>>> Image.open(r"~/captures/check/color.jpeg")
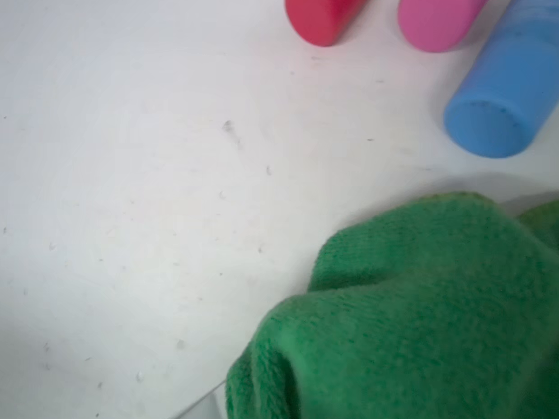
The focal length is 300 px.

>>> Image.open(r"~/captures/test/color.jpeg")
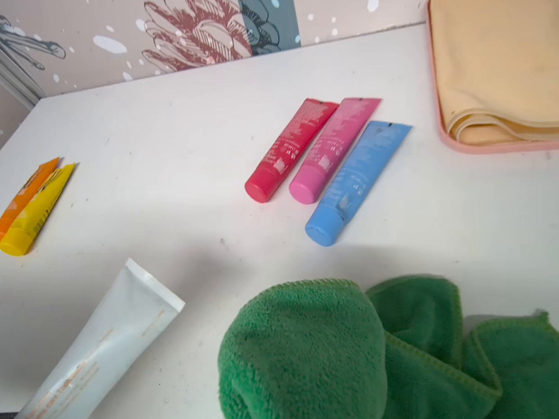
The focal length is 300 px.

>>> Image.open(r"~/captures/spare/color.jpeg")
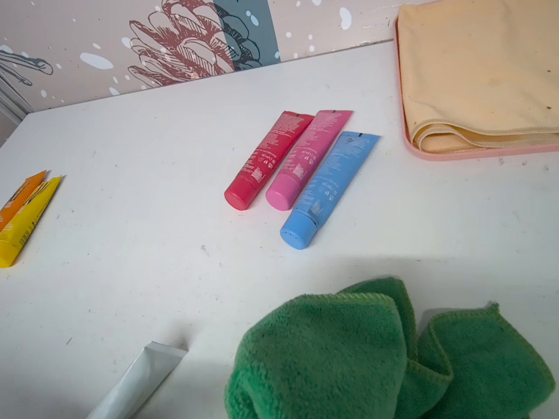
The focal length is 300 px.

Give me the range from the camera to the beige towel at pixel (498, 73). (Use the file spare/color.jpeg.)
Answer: 32.6 centimeters
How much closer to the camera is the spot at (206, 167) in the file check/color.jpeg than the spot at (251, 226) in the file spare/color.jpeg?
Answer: 17.7 centimeters
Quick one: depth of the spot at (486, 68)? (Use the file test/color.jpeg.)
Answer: 31.3 centimeters
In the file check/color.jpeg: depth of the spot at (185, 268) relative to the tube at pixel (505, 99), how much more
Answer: 3.1 centimeters
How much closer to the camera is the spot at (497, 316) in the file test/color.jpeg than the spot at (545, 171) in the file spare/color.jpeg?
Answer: 5.6 centimeters
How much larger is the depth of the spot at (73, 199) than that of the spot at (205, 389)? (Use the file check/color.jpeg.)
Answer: 4.1 centimeters
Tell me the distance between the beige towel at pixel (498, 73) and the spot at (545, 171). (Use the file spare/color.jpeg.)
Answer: 12.1 centimeters
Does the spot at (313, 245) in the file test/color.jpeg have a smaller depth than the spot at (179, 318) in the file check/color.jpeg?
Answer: no
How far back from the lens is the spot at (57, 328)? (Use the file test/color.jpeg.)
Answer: 30.7 centimeters
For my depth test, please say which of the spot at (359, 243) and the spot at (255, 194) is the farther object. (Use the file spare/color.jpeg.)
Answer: the spot at (255, 194)
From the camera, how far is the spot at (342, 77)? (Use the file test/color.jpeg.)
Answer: 38.9 centimeters
